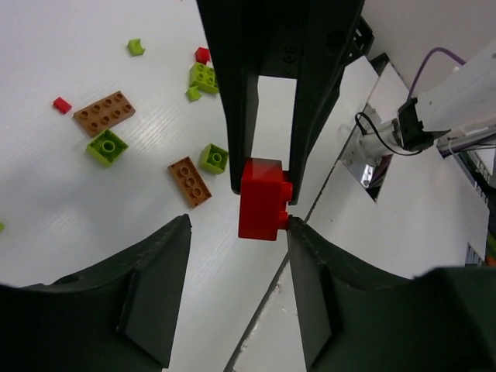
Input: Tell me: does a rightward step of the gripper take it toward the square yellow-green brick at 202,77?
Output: no
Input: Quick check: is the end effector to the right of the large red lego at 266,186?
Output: no
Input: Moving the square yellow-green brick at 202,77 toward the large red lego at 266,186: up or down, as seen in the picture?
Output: down
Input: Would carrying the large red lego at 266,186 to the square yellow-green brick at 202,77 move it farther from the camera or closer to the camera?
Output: farther
